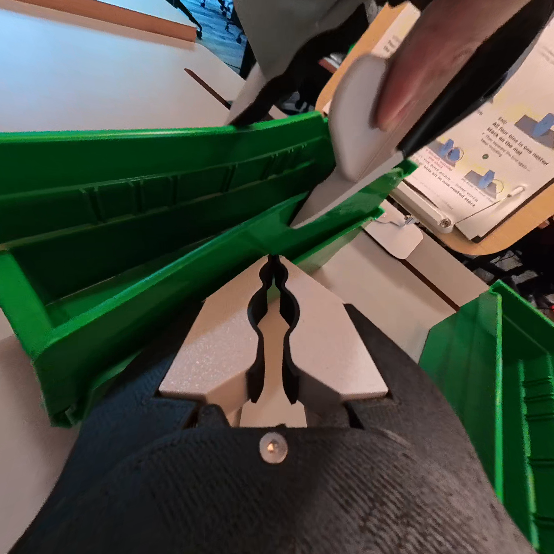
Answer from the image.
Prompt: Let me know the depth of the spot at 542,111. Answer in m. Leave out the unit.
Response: 0.289

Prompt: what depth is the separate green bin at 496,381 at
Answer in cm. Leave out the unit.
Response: 17.8

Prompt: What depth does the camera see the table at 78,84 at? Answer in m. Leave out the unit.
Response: 0.344

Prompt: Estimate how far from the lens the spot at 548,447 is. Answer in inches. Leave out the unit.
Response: 8.3

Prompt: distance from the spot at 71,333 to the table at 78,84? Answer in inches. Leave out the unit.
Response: 18.1

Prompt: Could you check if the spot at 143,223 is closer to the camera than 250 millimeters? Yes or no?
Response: yes

